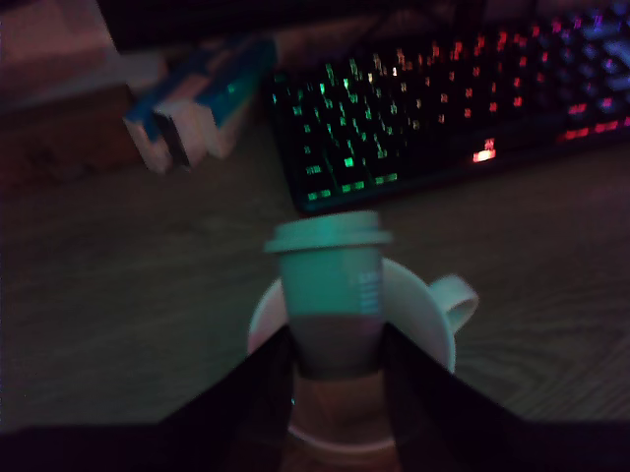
Pixel (594, 136) appears at a camera distance of 32 cm.
Between pixel (495, 398) and pixel (610, 215), the one that lies farther from the camera is pixel (610, 215).
From the viewpoint of this photo, pixel (402, 276) is 20 cm away.
distance from pixel (594, 136) to pixel (413, 152) is roughly 13 cm
From the viewpoint of this photo, pixel (413, 152) is 31 cm away.
Looking through the camera, pixel (108, 221) is about 33 cm away.
